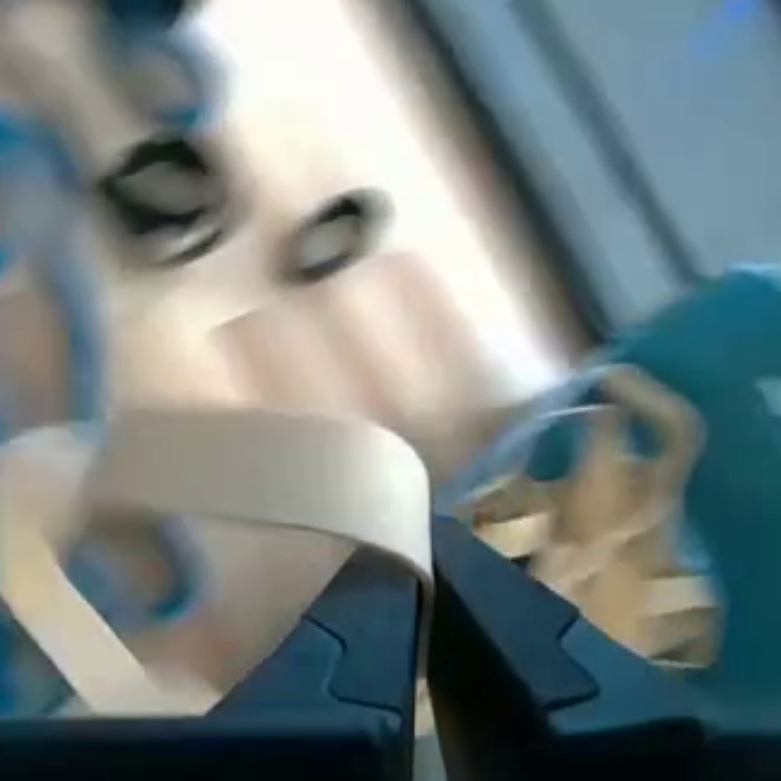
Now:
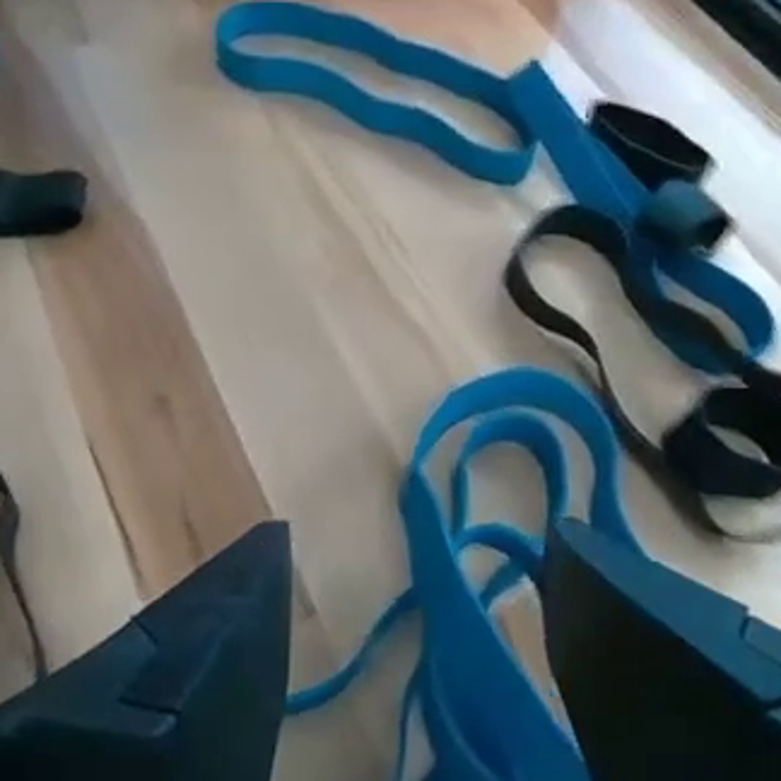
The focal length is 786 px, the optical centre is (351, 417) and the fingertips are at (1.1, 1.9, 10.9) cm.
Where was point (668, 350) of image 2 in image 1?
[122, 90]
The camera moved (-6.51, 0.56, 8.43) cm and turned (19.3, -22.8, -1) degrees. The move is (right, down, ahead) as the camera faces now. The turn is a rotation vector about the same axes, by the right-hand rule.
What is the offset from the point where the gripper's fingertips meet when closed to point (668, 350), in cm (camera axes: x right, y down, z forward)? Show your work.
Same point in image 1: (122, 90)
Lens distortion: small
With the camera's turn undone = (122, 90) rotated by (-19.3, 22.8, 1) degrees = (452, 379)
Shift in x = 452 - 668 = -216 px
Pixels from centre = 452 - 351 = 101 px
Depth = (focal length * move right - pixels from centre * move ahead) / shift = (786 * (-6.51) - 101 * 8.43) / (-216) = (-5116.86 - 851.43) / (-216) = -5968.29 / (-216) = 27.6 cm
Right of the camera = (x - centre x) * depth / focal length = (668 - 351) * 27.6 / 786 = 11.1 cm
Down from the camera = (y - centre y) * depth / focal length = (350 - 417) * 27.6 / 786 = -2.4 cm
From the fingertips = (right, down, depth) - fingertips = (11.1, -2.4, 27.6) - (1.1, 1.9, 10.9) = (10.0, -4.3, 16.7) cm
Between the fingers? no
